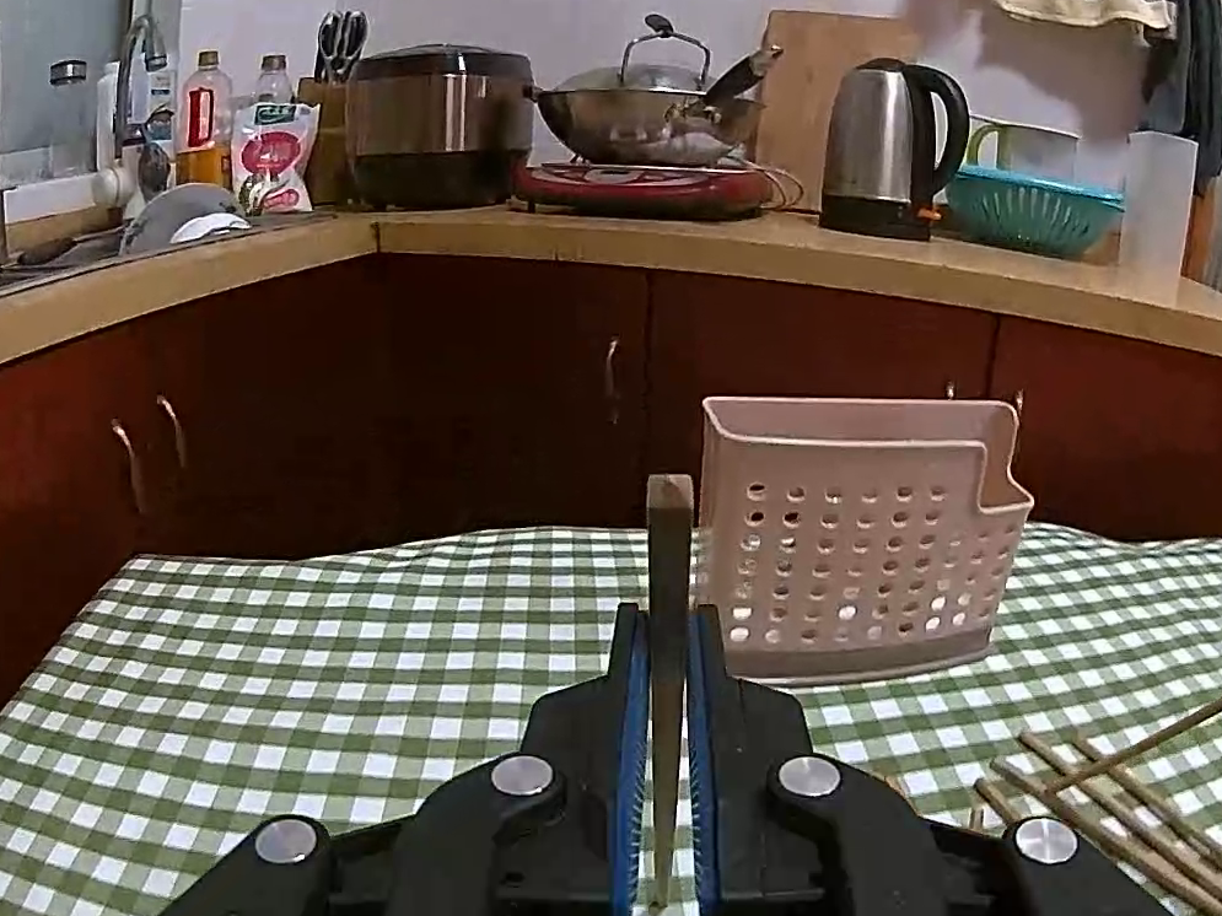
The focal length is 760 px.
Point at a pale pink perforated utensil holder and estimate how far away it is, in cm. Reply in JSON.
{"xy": [863, 559], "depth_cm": 37.4}
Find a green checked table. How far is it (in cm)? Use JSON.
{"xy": [275, 705], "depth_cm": 34.6}
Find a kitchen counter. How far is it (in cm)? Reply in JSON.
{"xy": [791, 240], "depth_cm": 78.5}
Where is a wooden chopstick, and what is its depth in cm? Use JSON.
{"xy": [668, 559], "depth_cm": 11.0}
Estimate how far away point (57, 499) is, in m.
0.47
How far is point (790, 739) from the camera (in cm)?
8.2
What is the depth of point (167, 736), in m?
0.31
